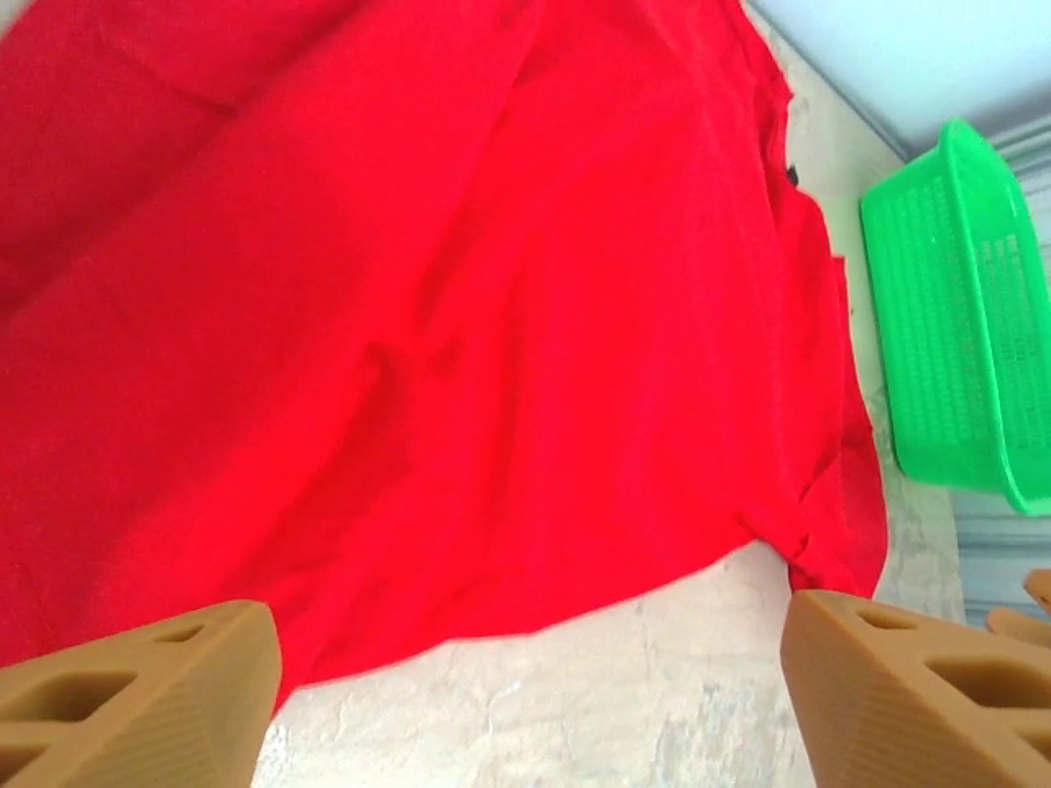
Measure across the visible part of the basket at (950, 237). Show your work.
Actual span ≈ 31.3 cm
Edges: (939, 146), (989, 492)
Apparent span = √((989 - 939)² + (492 - 146)²) = 350 px
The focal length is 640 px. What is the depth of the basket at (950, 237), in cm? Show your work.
Distance = focal length · actual span / apparent span = 640 · 31.3 / 350 = 57.2 cm
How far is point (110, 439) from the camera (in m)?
0.20
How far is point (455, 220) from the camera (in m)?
0.29
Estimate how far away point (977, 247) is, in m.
0.76
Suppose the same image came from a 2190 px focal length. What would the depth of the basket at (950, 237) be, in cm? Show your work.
Distance = focal length · actual span / apparent span = 2190 · 31.3 / 350 = 195.8 cm
